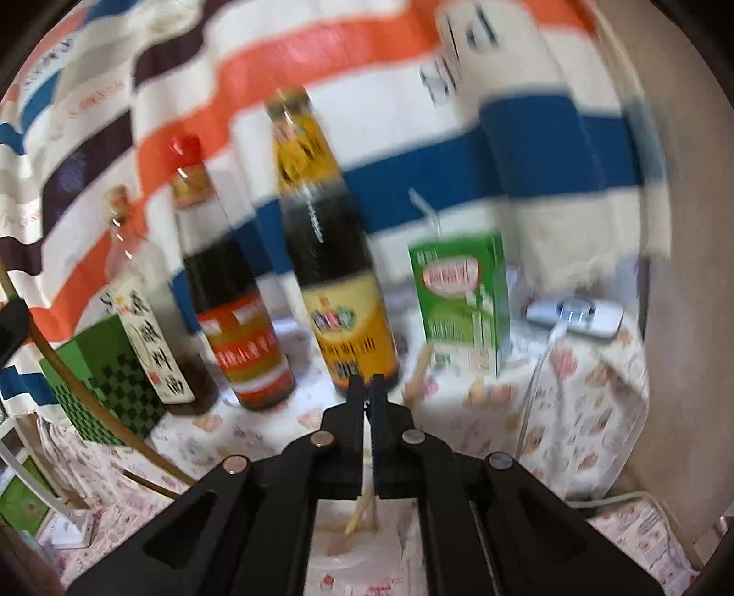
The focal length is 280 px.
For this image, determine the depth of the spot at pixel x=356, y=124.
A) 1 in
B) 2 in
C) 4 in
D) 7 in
D
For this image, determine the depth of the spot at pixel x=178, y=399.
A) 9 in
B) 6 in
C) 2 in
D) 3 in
A
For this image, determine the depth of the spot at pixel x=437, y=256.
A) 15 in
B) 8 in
B
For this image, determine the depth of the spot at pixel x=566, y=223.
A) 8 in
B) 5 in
B
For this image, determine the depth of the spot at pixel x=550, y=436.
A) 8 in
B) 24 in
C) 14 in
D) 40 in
A
